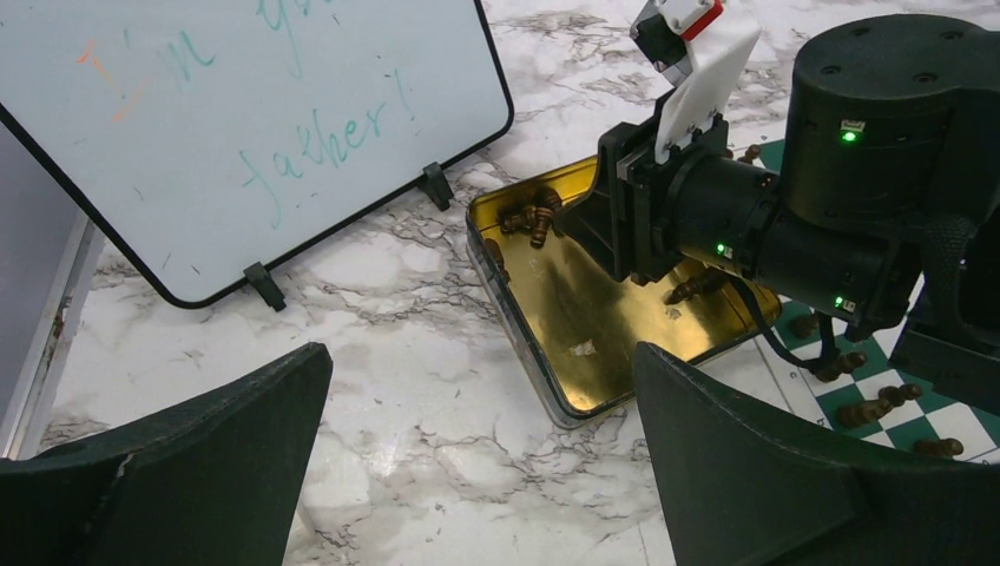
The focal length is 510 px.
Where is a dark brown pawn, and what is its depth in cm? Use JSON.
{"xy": [862, 413], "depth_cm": 34.7}
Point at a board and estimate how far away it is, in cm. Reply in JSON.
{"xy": [227, 120], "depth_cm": 32.3}
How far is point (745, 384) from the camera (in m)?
0.38
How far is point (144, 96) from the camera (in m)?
0.29
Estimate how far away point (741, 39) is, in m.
0.23
